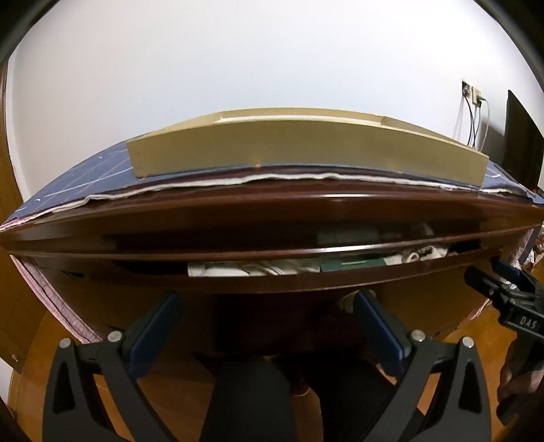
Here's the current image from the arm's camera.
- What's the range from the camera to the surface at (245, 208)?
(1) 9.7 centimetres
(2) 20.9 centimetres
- (1)
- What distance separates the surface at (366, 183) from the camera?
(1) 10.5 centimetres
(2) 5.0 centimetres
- (1)
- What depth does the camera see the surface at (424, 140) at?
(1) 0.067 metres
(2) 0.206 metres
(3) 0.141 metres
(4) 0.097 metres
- (4)
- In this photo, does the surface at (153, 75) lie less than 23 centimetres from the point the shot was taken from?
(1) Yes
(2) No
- (2)
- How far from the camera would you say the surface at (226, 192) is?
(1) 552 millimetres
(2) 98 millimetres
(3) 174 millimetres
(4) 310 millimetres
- (2)
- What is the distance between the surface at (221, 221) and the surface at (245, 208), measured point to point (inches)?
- 0.6 inches
